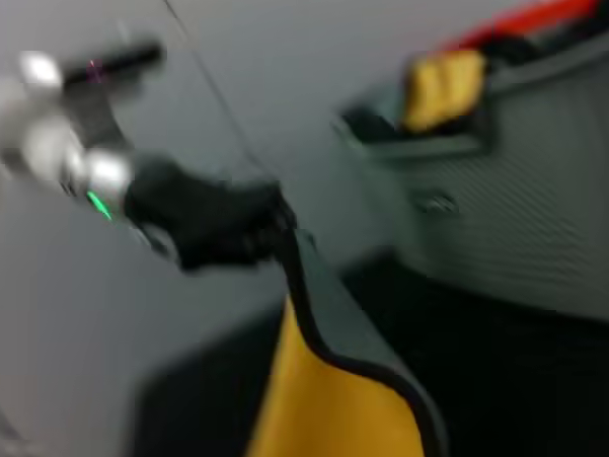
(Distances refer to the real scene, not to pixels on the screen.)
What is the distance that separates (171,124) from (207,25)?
0.386 feet

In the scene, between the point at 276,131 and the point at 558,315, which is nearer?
the point at 558,315

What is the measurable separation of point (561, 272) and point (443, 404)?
127mm

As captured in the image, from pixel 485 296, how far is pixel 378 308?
13.7 cm

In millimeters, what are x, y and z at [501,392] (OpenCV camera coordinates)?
(137, 114, 429)

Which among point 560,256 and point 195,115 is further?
point 195,115

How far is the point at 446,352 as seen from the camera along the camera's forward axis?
0.511m

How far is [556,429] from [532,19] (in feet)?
1.647

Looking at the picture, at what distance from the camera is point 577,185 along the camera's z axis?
1.274 ft

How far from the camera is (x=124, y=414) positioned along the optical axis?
76.0 centimetres

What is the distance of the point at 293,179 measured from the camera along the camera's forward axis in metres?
0.747

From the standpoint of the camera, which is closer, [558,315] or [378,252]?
[558,315]

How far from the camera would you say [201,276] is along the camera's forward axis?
2.453 feet

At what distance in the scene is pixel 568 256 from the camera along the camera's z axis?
42.7cm

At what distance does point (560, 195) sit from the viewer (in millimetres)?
401

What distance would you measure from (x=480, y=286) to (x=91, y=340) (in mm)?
462

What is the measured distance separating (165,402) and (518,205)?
1.527 feet

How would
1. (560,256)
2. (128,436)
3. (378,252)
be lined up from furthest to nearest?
1. (378,252)
2. (128,436)
3. (560,256)

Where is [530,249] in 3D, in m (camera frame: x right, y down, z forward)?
(0.166, 0.016, 0.454)

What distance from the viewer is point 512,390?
1.395 feet

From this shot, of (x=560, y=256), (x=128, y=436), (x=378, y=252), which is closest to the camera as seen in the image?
(x=560, y=256)

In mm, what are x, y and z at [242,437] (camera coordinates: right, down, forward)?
(-56, 190, 559)

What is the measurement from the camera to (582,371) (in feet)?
1.346
